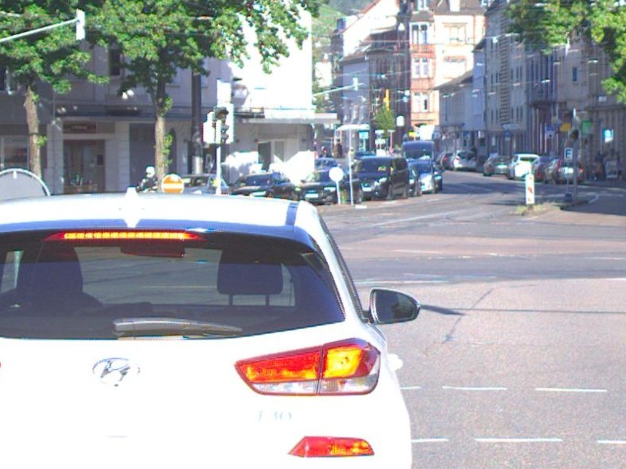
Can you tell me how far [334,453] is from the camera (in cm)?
814

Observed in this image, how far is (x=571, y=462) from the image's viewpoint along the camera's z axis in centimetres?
1495

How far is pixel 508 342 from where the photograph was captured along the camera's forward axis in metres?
25.6

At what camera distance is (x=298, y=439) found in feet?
26.6

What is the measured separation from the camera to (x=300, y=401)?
26.9ft

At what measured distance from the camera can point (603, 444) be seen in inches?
628
